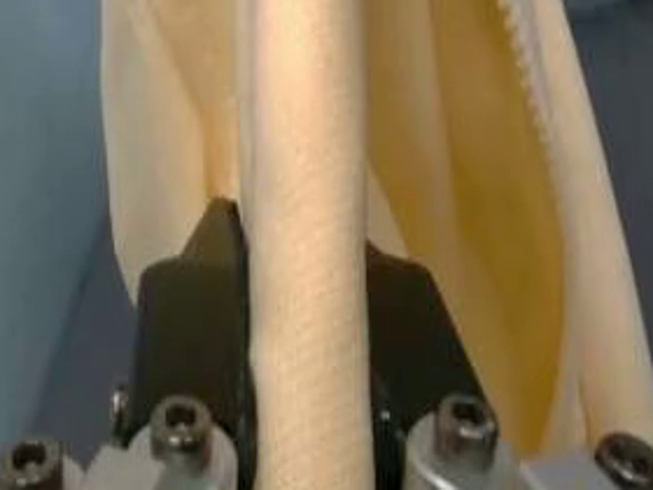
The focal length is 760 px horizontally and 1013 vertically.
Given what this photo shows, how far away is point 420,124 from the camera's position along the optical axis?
166mm

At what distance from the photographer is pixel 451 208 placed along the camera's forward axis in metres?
0.173

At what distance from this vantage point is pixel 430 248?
172 millimetres

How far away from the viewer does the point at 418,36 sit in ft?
0.521

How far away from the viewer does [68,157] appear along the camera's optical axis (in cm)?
87.2

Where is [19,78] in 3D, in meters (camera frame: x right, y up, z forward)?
(-0.339, 0.139, 0.797)

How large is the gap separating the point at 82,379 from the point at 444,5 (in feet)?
2.262

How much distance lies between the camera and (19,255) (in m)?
0.771

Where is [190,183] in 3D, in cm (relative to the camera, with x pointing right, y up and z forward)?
(-3.0, 1.0, 16.1)

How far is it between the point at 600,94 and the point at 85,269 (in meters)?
0.556

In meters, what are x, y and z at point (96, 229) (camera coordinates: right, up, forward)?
(-0.284, 0.014, 0.905)

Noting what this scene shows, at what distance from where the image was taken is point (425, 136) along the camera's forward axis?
16.7 cm

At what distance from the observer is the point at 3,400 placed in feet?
2.379

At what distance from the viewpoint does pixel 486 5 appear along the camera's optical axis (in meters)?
0.154
